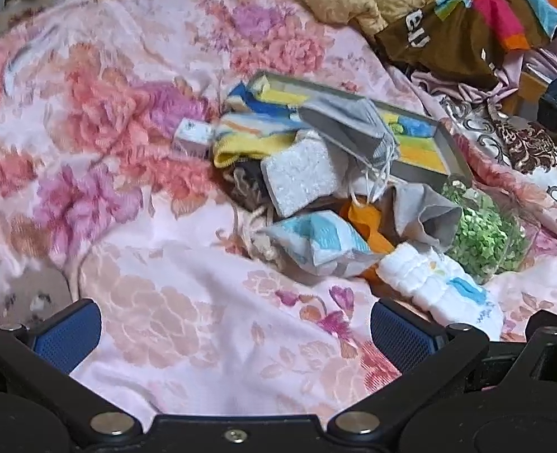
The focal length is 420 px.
> By what amount is pixel 303,211 deeper than pixel 352,353?
Around 13.5 cm deeper.
> Estimate the camera's range to the white cloth at 444,284.
Approximately 33.6 cm.
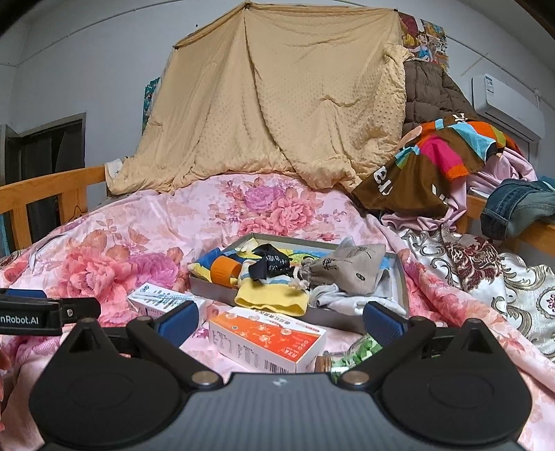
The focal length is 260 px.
> By what amount is the quilt at 104,250 deeper than the grey drawstring pouch at 350,272?
Around 5.3 cm deeper.
> Estimate the camera's range to the blanket at 278,104.
Approximately 101.6 cm.
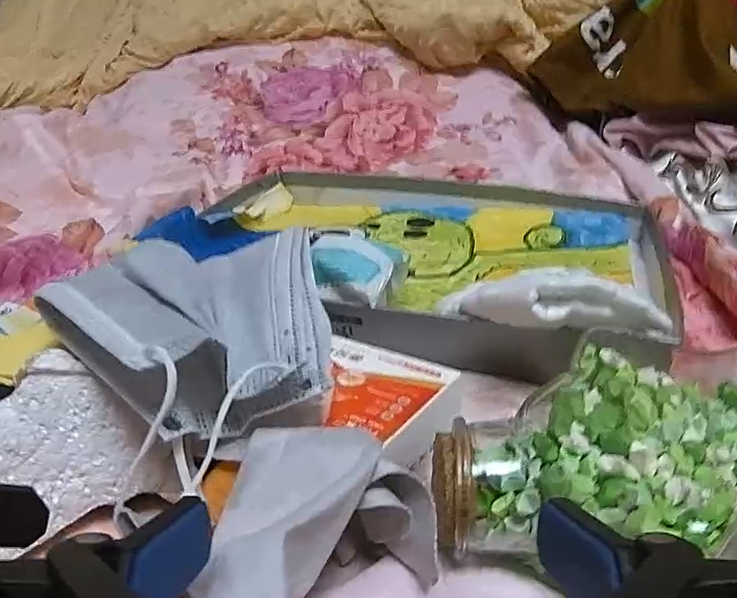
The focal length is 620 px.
> By what amount is the pink floral bedspread at 334,112 deeper than pixel 2,381?
Around 53.5 cm deeper.
> Estimate the camera's range to pixel 699,149.
Approximately 56.6 cm.
